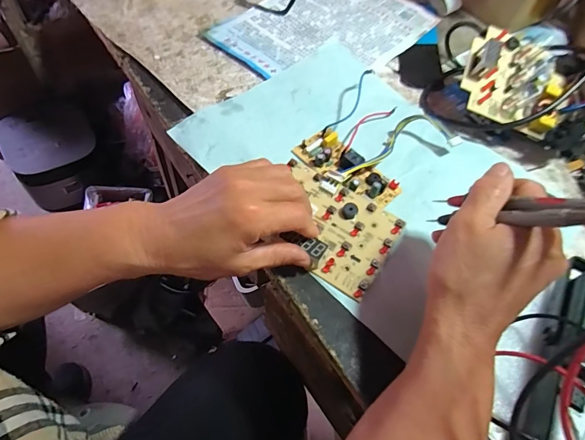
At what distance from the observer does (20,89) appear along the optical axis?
1.088m

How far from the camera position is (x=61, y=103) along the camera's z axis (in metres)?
1.161

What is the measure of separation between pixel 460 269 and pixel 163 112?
0.340m

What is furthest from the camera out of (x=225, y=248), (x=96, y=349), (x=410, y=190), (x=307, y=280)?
(x=96, y=349)

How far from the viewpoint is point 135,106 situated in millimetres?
1171

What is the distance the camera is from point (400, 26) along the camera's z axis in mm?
527

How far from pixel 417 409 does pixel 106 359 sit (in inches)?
40.60

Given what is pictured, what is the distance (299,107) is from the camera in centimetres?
42.8

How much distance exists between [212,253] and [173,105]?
233 millimetres

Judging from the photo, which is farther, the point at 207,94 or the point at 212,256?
the point at 207,94

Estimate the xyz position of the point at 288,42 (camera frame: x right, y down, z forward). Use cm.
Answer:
(-0.5, -24.2, 50.2)

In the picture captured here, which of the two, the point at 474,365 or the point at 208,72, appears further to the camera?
the point at 208,72

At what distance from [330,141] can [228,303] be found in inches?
26.31

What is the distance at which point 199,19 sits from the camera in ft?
1.686

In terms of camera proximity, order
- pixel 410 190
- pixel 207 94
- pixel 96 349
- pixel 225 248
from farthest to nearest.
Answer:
1. pixel 96 349
2. pixel 207 94
3. pixel 410 190
4. pixel 225 248

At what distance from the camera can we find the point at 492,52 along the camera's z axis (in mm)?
386

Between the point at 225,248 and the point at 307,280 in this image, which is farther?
the point at 307,280

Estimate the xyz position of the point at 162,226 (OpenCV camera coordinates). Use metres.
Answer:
(-0.093, 0.004, 0.267)

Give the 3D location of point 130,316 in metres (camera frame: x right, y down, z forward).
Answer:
(-0.459, 0.273, 1.044)

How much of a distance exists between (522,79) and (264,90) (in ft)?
0.937

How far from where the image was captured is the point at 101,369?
100.3 centimetres

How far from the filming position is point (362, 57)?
493 mm

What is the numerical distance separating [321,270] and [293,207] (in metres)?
0.072
